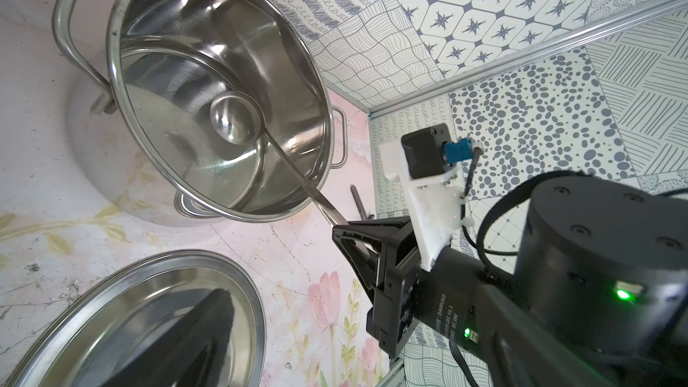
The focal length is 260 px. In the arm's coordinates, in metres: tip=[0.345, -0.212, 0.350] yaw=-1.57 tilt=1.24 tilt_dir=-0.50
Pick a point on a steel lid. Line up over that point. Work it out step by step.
Steel lid: at (121, 316)
Going straight down, the gripper lands at: (92, 306)
Gap right in the picture ≈ 0.025 m
Gap up in the picture ≈ -0.008 m
Picture right, in the arm's axes = (cos(yaw), sin(yaw)) = (cos(-1.57), sin(-1.57)) = (0.001, -1.000)
Picture up, in the arm's axes = (-sin(yaw), cos(yaw)) = (1.000, 0.001)
Move = gap right · picture right + gap up · picture up = 0.025 · (0.001, -1.000) + (-0.008) · (1.000, 0.001) = (-0.008, -0.025) m
Target = tip + move = (0.345, -0.212) + (-0.008, -0.025) = (0.337, -0.237) m
Distance to move = √((-0.008)² + (-0.025)²) = 0.026 m
Lined up before moving (within 0.02 m)? 0.026 ≥ 0.02, so no
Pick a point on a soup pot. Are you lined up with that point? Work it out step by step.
Soup pot: at (199, 40)
Going straight down, the gripper lands at: (92, 306)
Gap right in the picture ≈ -0.016 m, after correcting for the viewing angle (in raw pixels, the point is right of the landing spot)
Gap up in the picture ≈ 0.320 m
Picture right, in the arm's axes = (cos(yaw), sin(yaw)) = (cos(-1.57), sin(-1.57)) = (0.001, -1.000)
Picture up, in the arm's axes = (-sin(yaw), cos(yaw)) = (1.000, 0.001)
Move = gap right · picture right + gap up · picture up = -0.016 · (0.001, -1.000) + 0.320 · (1.000, 0.001) = (0.320, 0.016) m
Target = tip + move = (0.345, -0.212) + (0.320, 0.016) = (0.665, -0.196) m
Distance to move = √(0.320² + 0.016²) = 0.320 m
Lined up (within 0.02 m)? 0.320 ≥ 0.02, so no
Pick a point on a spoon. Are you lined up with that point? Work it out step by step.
Spoon: at (237, 117)
Going straight down, the gripper lands at: (92, 306)
Gap right in the picture ≈ 0.048 m
Gap up in the picture ≈ 0.212 m
Picture right, in the arm's axes = (cos(yaw), sin(yaw)) = (cos(-1.57), sin(-1.57)) = (0.001, -1.000)
Picture up, in the arm's axes = (-sin(yaw), cos(yaw)) = (1.000, 0.001)
Move = gap right · picture right + gap up · picture up = 0.048 · (0.001, -1.000) + 0.212 · (1.000, 0.001) = (0.212, -0.048) m
Target = tip + move = (0.345, -0.212) + (0.212, -0.048) = (0.557, -0.260) m
Distance to move = √(0.212² + (-0.048)²) = 0.217 m
Lined up (within 0.02 m)? 0.217 ≥ 0.02, so no
